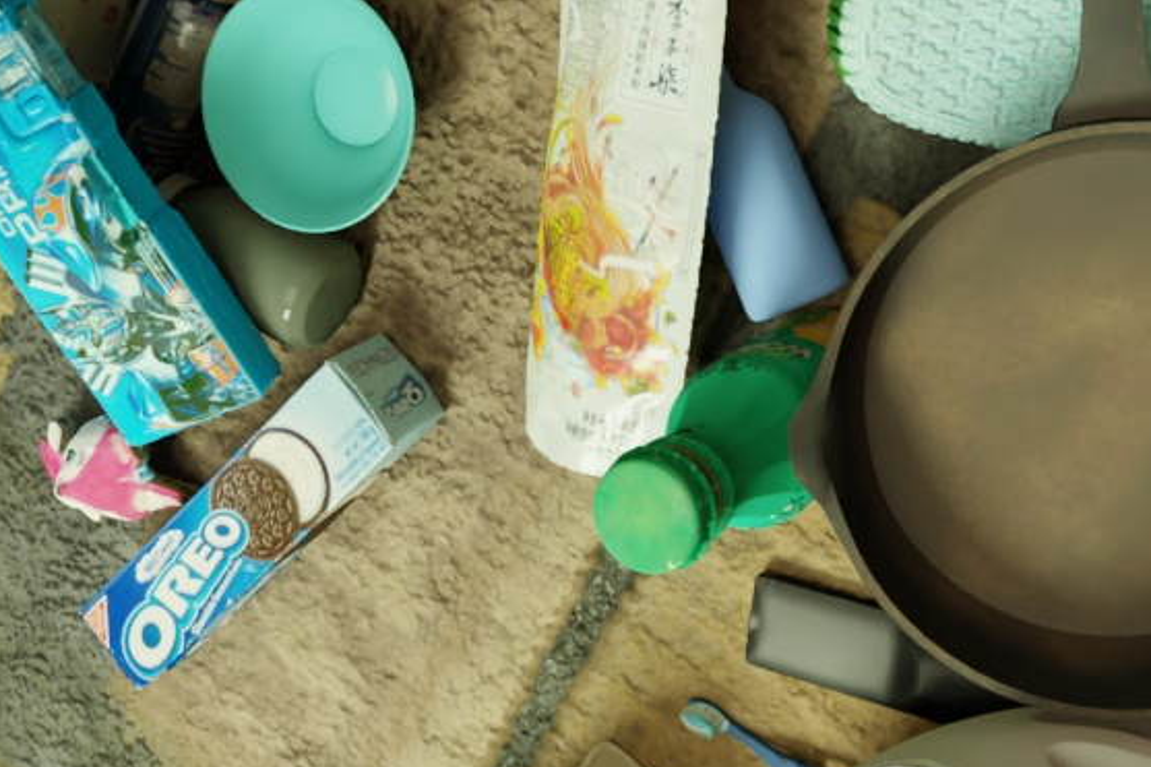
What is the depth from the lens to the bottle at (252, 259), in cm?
94.8
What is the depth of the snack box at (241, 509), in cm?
96.8
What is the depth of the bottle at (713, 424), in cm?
75.7
